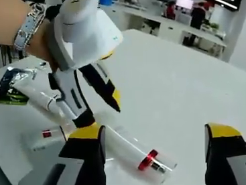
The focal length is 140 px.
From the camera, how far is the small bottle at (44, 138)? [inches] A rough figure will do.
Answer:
9 inches.
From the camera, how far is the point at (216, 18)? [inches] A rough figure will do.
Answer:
141 inches.
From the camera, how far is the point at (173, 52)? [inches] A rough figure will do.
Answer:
30 inches.
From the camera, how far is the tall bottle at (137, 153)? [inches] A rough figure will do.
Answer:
10 inches.
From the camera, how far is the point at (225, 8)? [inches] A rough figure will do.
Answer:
128 inches.
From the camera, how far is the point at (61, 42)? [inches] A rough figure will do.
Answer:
5 inches.
